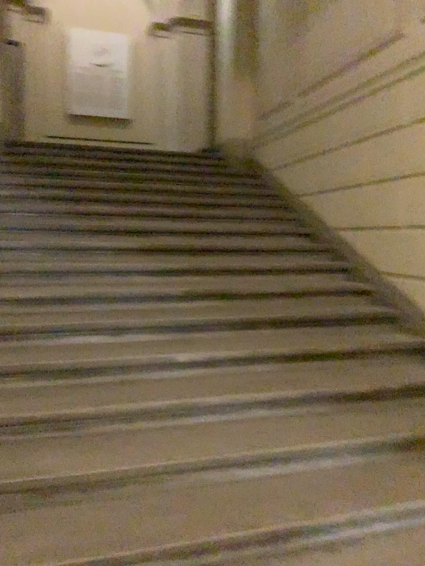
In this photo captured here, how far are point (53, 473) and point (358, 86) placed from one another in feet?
11.8

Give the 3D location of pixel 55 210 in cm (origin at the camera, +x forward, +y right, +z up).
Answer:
(412, -137, 62)

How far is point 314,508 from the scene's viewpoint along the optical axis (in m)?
1.88

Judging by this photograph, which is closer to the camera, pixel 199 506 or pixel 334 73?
pixel 199 506

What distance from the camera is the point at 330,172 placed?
4273 mm

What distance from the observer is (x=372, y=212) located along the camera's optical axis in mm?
3723

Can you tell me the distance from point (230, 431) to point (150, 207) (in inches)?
103

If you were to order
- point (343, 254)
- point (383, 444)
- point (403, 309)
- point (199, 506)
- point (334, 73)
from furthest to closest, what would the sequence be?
1. point (334, 73)
2. point (343, 254)
3. point (403, 309)
4. point (383, 444)
5. point (199, 506)

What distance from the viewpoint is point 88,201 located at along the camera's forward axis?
14.2 ft

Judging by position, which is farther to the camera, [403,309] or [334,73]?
[334,73]

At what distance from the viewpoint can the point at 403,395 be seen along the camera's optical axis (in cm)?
261

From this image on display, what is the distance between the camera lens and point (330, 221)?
4.27m

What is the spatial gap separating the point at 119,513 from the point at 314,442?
3.05ft

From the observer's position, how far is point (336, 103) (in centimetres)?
420

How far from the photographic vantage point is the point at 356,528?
1.89 meters

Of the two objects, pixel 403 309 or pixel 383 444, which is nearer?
pixel 383 444

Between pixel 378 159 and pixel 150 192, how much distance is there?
2.12 meters

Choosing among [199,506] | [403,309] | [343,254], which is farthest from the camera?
[343,254]

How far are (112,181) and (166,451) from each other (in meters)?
3.34

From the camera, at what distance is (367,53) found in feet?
12.4

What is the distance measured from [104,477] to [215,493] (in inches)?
17.8

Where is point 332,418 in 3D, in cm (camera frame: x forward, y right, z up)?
(238, 60, -69)

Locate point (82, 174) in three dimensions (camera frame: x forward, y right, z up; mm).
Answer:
(4844, -1343, 1091)
